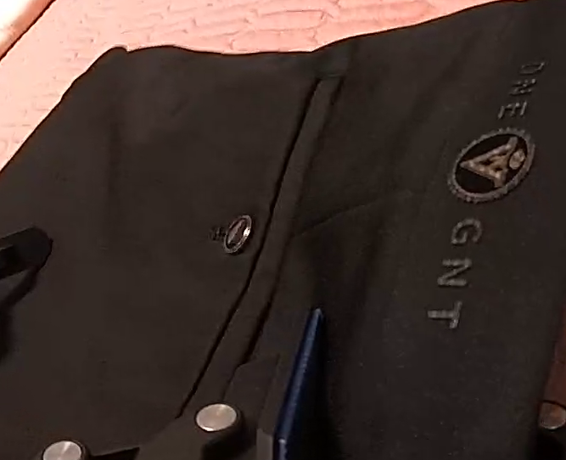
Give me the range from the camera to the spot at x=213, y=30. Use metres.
0.354 metres from the camera.
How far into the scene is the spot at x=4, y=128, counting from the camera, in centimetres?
The camera is 48.7 centimetres from the spot at x=4, y=128.
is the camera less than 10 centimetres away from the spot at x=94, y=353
No
